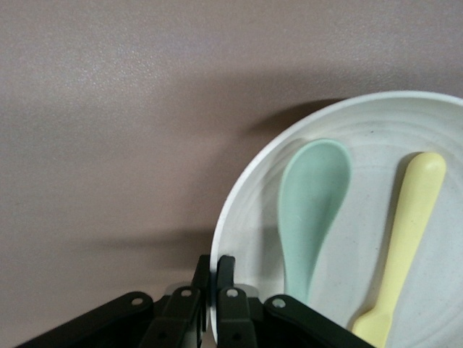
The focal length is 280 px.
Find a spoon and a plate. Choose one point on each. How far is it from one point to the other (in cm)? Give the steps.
Spoon: pixel (315, 179), depth: about 15.6 cm
Plate: pixel (385, 127), depth: about 14.9 cm
Difference in the image plane: about 4.5 cm
Depth difference = 15.6 - 14.9 = 0.7 cm
Distance = sqrt(difference in the image plane^2 + depth difference^2) = sqrt(4.5^2 + 0.7^2) = 4.6 cm
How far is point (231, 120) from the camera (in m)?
0.150
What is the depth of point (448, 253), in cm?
17.9
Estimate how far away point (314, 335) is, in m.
0.094
